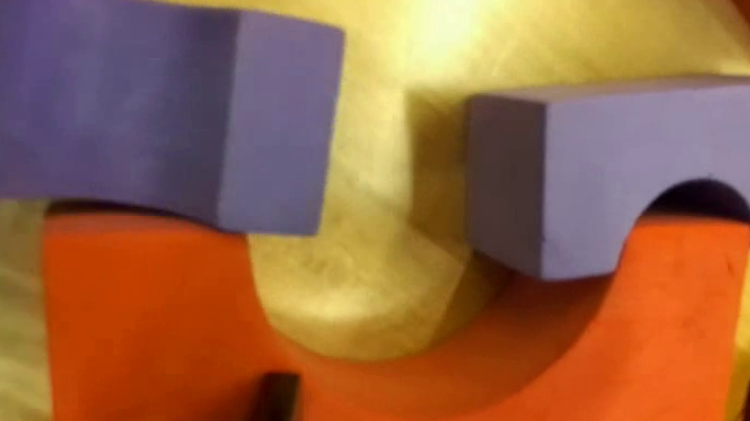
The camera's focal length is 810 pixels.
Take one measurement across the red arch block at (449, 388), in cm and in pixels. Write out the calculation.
Physical span ~ 14.6 cm
Edges: (51, 387), (729, 389)
Apparent span = sqrt((729 - 51)**2 + (389 - 387)**2) = 678 px
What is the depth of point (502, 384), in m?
0.176
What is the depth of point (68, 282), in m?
0.137
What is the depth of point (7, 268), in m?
0.167
